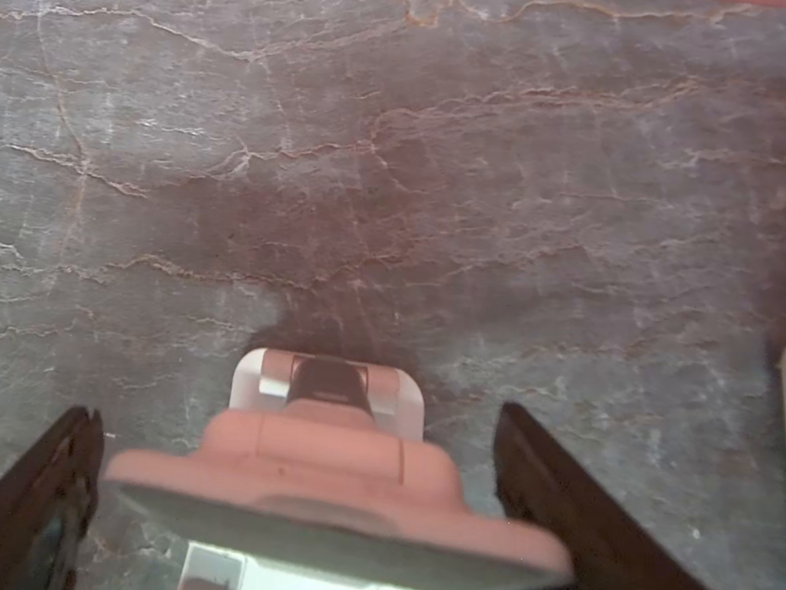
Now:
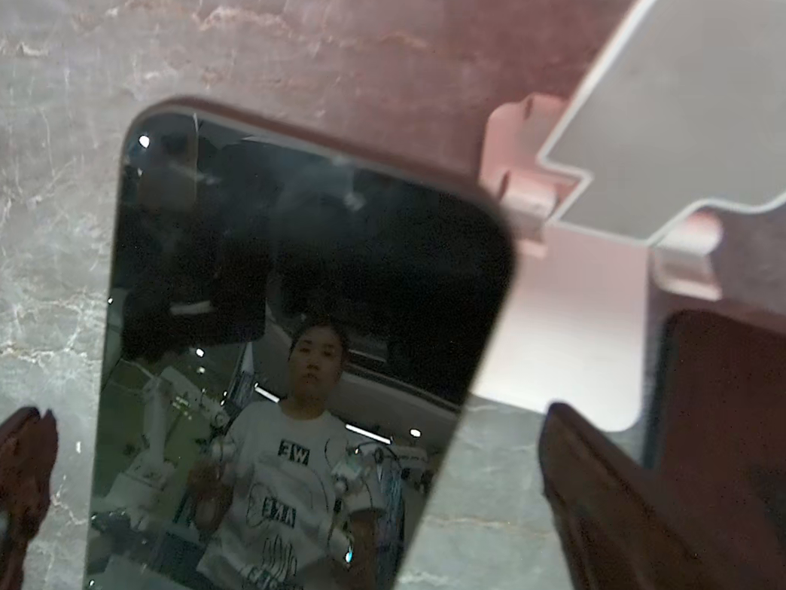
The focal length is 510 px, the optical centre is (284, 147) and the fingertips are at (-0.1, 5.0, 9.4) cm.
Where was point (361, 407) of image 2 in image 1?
out of view
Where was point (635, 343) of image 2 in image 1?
out of view
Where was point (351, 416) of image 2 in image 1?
out of view
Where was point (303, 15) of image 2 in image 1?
[41, 241]
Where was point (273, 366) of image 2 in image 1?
out of view
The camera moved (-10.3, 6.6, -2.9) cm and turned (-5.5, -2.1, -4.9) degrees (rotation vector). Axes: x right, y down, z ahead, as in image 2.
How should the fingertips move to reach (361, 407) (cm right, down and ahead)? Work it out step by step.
Match in image 1: out of view, so can't triangulate
Estimated depth ~ 9.5 cm
Right of the camera ~ 1.4 cm
Down from the camera ~ 4.5 cm
Offset = (right, down, depth) - fingertips = (1.4, 4.5, 9.5) - (-0.1, 5.0, 9.4) = (1.5, -0.5, 0.1) cm
Between the fingers? yes
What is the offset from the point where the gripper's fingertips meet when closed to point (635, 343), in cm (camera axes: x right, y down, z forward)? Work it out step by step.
Match in image 1: out of view, so can't triangulate
Estimated depth ~ 19.2 cm
Right of the camera ~ 13.3 cm
Down from the camera ~ 6.9 cm
Offset = (right, down, depth) - fingertips = (13.3, 6.9, 19.2) - (-0.1, 5.0, 9.4) = (13.4, 1.9, 9.8) cm
Between the fingers? no
